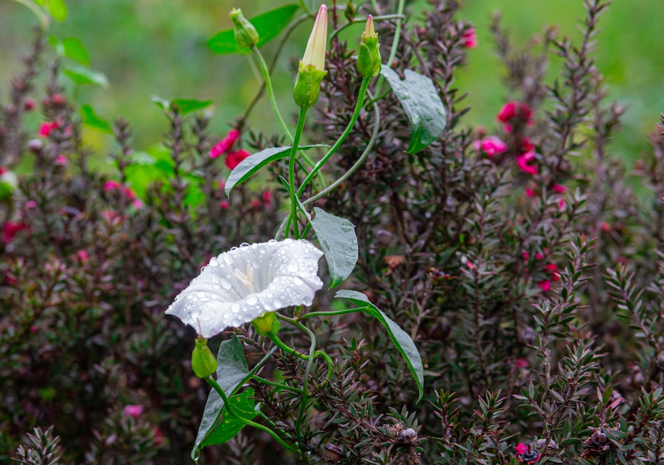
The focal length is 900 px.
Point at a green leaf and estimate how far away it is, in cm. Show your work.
Pixel: (394, 335)
Opposite edges: (353, 290), (423, 386)
Size in pixels = √((423 − 353)² + (386 − 290)²) = 119 px
Real size ≈ 4.3 cm
Distance from the camera = focal length × real size / size in pixels = 900 × 4.3 / 119 = 32.5 cm
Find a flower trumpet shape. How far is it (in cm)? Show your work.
Pixel: (249, 285)
Opposite edges: (167, 313), (321, 255)
Size in pixels = √((321 − 167)² + (313 − 255)²) = 165 px
Real size ≈ 6.0 cm
Distance from the camera = focal length × real size / size in pixels = 900 × 6.0 / 165 = 32.7 cm
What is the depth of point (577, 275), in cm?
38.2
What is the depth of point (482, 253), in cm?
42.0
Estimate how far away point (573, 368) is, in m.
0.350
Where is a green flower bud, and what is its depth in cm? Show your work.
Pixel: (313, 63)
Opposite edges: (302, 107), (325, 6)
Size in pixels = √((325 − 302)² + (107 − 6)²) = 104 px
Real size ≈ 3.9 cm
Distance from the camera = focal length × real size / size in pixels = 900 × 3.9 / 104 = 33.8 cm
